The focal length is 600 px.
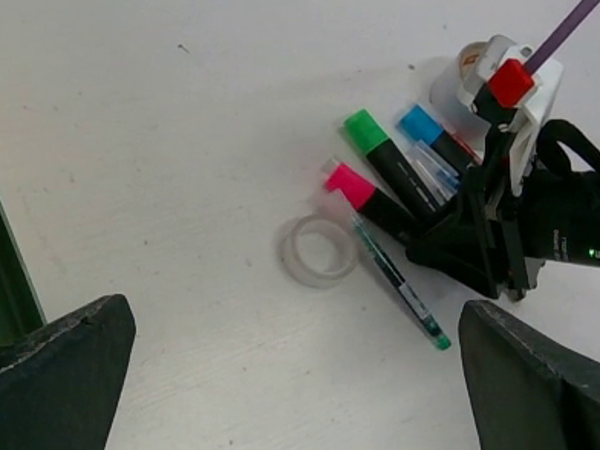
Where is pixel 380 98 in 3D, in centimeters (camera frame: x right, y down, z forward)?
(6.9, -10.8, 51.6)

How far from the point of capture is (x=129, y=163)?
0.414 m

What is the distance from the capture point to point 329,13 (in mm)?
537

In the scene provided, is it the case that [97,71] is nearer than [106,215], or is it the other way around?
[106,215]

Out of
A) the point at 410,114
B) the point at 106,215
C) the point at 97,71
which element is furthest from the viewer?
the point at 410,114

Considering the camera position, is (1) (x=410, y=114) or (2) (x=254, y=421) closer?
(2) (x=254, y=421)

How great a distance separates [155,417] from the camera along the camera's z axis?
1.160ft

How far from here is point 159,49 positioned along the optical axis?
0.459 metres

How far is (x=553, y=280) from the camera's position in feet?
1.643

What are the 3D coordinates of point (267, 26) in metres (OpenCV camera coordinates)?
(-0.027, -0.164, 0.505)

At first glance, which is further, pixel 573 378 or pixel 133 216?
pixel 133 216

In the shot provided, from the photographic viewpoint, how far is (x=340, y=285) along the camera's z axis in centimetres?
43.1

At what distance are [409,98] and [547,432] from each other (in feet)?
1.516

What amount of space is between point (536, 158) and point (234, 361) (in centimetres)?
22.7

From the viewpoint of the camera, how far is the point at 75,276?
37.1cm

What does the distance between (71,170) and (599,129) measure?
0.501 metres

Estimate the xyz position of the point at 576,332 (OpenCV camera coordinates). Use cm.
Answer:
(22.9, 8.9, 48.8)

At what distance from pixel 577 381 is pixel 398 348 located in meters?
0.345

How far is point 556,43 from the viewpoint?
306mm

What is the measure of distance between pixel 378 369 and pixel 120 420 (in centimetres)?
17.3

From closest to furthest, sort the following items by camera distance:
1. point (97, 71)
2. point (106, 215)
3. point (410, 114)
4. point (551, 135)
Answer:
point (551, 135) < point (106, 215) < point (97, 71) < point (410, 114)

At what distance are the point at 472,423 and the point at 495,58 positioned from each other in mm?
252

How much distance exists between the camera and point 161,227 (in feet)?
1.321
